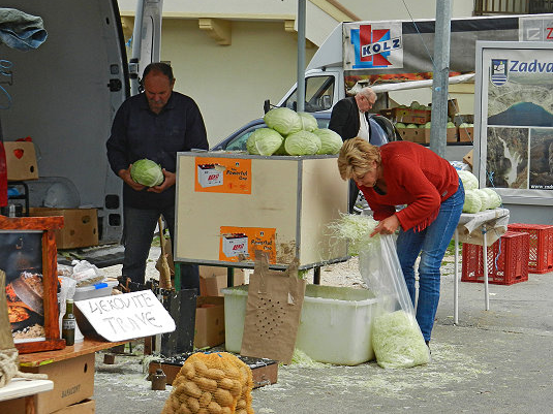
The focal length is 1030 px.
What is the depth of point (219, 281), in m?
7.645
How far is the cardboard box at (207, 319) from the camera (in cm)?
691.0
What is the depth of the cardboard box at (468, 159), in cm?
1524.2
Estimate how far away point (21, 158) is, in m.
8.031
